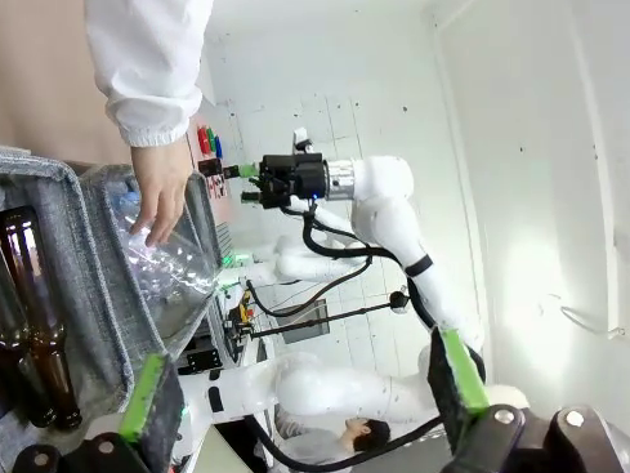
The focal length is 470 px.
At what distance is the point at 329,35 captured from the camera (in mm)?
3603

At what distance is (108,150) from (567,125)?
2353 mm

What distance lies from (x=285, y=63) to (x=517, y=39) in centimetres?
186.7

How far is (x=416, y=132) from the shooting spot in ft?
12.094

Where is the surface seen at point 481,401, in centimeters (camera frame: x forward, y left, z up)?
(10.3, -4.0, -3.9)

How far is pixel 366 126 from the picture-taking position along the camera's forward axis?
3669 mm

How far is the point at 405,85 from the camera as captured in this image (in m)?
3.655

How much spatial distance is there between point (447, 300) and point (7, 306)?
2.360ft

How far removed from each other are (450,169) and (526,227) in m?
1.010

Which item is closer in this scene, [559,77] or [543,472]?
[543,472]

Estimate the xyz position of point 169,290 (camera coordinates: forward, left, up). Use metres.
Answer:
(0.710, 0.229, -0.086)

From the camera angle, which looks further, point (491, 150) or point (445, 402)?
point (491, 150)

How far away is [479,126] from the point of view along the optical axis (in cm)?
323.3

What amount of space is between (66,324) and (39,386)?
8.3 cm

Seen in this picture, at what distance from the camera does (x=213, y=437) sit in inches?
47.03

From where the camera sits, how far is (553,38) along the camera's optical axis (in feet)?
7.006

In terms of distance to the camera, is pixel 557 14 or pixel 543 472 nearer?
pixel 543 472

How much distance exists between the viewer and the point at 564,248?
2485 mm

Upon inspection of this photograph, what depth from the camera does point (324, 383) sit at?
93.2 cm

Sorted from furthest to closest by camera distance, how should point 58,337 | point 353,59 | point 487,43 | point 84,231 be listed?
point 353,59 > point 487,43 > point 84,231 > point 58,337

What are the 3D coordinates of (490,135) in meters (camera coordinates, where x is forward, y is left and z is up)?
(3.119, -1.252, 0.705)

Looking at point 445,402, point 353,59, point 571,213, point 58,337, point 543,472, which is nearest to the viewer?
point 543,472

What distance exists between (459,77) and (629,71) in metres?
1.768
